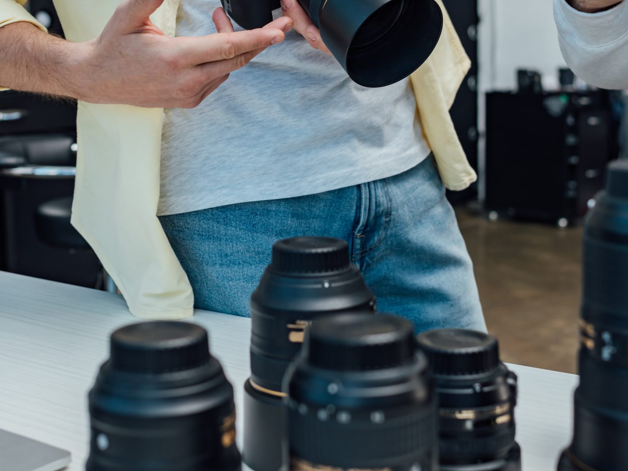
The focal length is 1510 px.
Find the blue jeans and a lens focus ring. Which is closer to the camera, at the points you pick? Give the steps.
Blue jeans: at (354, 215), depth ≈ 153.4 cm
Lens focus ring: at (361, 438), depth ≈ 86.6 cm
Compare the depths: 86.6 < 153.4
Closer: lens focus ring
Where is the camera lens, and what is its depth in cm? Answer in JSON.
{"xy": [284, 327], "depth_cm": 104.3}
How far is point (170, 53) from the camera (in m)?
1.343
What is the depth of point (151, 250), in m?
1.491
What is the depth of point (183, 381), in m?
0.912
